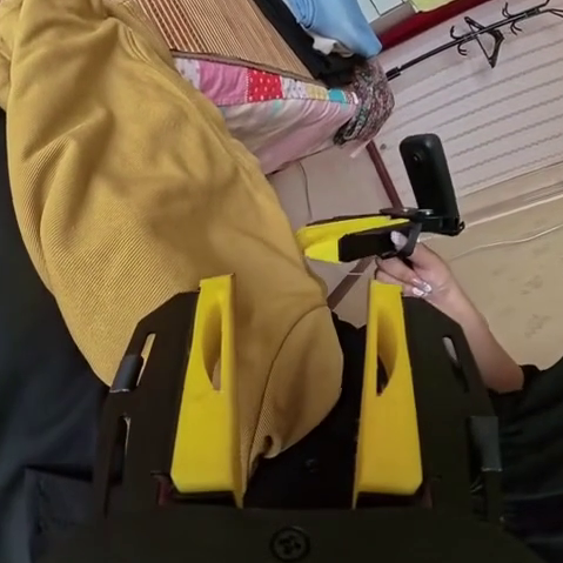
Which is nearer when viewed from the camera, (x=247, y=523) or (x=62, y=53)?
(x=247, y=523)

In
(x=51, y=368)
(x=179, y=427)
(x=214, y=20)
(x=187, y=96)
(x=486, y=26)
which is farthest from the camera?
(x=486, y=26)

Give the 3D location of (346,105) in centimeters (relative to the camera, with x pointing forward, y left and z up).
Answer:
(93.6, -19.2, 54.6)

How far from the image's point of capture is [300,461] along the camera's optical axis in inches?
8.45

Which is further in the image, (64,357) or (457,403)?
(64,357)

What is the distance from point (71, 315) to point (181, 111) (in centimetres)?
18.9

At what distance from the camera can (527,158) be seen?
2074mm

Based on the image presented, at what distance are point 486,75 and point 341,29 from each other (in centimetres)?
209.0

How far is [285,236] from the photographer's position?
312 mm

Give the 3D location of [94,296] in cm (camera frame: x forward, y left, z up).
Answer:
(16.8, 10.3, -0.8)

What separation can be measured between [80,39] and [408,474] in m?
0.34

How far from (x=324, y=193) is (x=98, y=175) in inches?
78.30

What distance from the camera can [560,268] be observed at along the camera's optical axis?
0.86 m

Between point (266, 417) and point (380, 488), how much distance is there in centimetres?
14.9

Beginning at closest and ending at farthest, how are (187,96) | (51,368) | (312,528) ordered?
1. (312,528)
2. (51,368)
3. (187,96)

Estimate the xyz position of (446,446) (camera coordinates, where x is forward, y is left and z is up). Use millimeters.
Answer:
(64, -37, -37)

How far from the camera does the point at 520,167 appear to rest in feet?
7.00

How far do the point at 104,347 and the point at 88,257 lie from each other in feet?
0.16

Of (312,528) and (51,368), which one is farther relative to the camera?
(51,368)

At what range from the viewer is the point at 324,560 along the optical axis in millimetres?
43

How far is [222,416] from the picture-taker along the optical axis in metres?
0.07

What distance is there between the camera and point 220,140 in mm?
284

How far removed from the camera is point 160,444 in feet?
0.22
